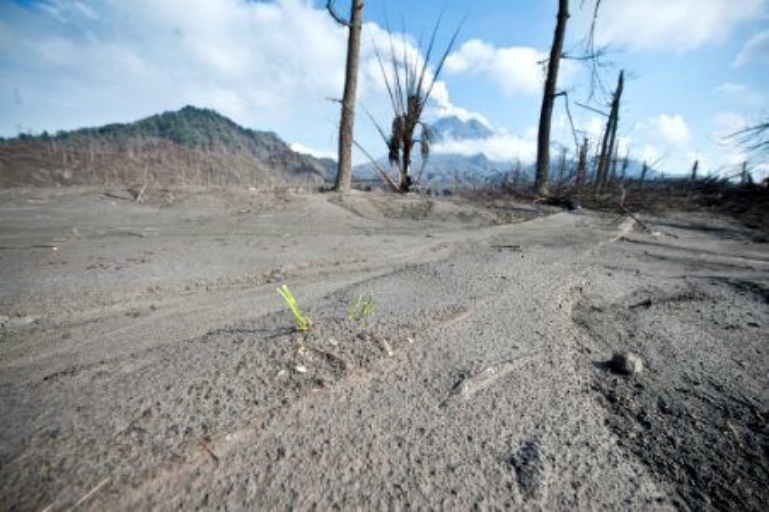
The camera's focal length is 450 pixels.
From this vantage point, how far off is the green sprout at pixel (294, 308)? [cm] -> 84.7 cm.
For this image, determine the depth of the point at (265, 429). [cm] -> 63.7 cm.
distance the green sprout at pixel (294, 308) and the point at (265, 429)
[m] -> 0.257 m.
